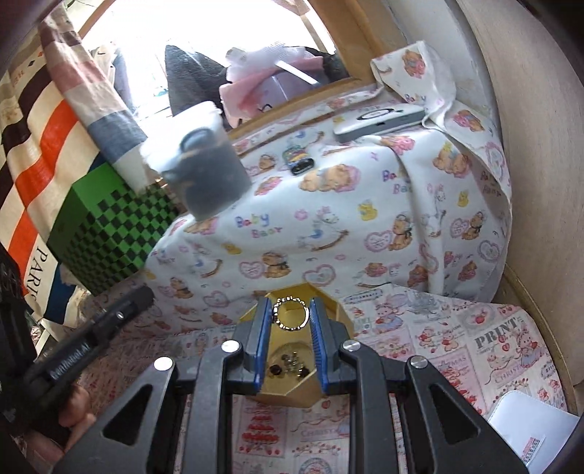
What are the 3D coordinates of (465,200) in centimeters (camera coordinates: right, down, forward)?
(17.3, -4.5, 16.8)

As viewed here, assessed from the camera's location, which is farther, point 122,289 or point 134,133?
point 122,289

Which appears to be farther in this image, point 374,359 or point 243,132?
point 243,132

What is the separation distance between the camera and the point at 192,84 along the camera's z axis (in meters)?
0.453

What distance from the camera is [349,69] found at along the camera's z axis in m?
0.240

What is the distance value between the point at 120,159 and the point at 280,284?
24.6cm

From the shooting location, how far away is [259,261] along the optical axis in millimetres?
228

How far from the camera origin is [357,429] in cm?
4.2

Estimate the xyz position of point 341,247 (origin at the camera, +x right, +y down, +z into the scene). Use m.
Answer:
(0.048, 0.001, 0.206)

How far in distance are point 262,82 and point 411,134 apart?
0.256 m

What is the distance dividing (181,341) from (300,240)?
0.263 metres

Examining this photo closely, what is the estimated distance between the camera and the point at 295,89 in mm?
298

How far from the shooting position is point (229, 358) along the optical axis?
0.230 feet

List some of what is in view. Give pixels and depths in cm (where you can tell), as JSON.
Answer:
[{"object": "small beaded silver ring", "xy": [291, 318]}, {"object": "yellow-gold octagonal cardboard box", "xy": [289, 379], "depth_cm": 18.9}, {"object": "white teddy-bear cloth", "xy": [347, 226], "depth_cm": 18.9}]

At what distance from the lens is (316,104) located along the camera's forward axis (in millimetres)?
245

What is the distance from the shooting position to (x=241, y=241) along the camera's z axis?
0.207 meters

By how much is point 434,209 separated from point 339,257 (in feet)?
0.335

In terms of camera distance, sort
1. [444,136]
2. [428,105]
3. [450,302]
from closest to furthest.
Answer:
1. [444,136]
2. [428,105]
3. [450,302]
